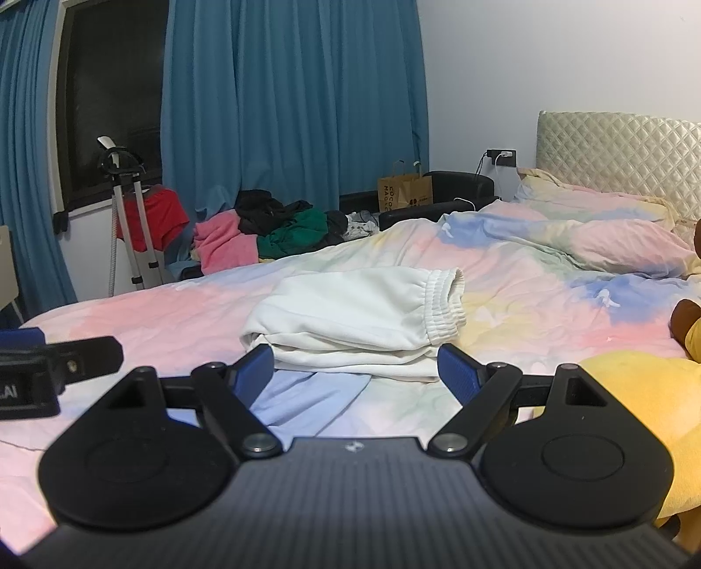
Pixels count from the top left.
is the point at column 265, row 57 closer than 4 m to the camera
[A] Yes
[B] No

A

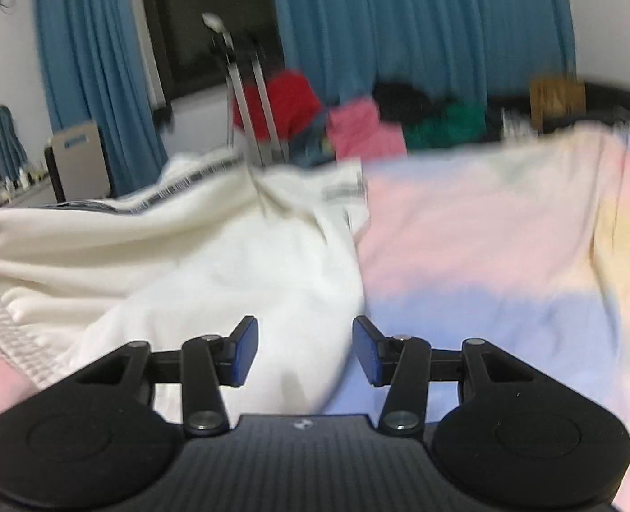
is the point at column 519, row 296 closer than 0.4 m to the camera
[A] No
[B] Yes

B

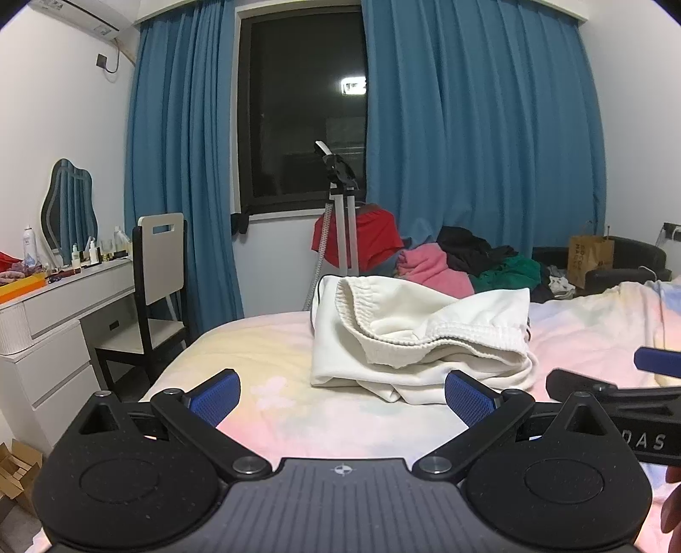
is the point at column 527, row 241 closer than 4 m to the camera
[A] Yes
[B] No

A

